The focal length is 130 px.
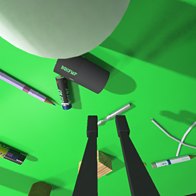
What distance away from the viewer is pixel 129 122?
0.223m

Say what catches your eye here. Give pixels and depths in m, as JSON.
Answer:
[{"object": "battery", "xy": [83, 72], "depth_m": 0.143}, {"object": "pencil", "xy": [7, 78], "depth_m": 0.169}]

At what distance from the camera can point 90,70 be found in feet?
0.474

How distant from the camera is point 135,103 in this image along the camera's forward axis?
0.669ft

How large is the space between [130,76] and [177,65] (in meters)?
0.066

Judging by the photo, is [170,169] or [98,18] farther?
[170,169]

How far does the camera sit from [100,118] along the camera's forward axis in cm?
21.7

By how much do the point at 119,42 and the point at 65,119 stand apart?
14.6cm

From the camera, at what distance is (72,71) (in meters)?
0.141

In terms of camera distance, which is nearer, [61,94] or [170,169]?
[61,94]

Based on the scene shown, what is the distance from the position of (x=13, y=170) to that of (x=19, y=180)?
42mm

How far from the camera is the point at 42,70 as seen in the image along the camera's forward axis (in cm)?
17.2

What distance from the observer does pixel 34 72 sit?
0.570 feet

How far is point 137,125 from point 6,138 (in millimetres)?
241

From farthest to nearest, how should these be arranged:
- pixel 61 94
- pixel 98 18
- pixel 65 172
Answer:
pixel 65 172 → pixel 61 94 → pixel 98 18

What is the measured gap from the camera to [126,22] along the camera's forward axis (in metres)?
0.147

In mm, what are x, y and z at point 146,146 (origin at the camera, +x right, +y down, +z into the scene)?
(99, 98, 256)

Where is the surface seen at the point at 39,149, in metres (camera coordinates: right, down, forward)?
(-0.117, 0.103, 0.251)
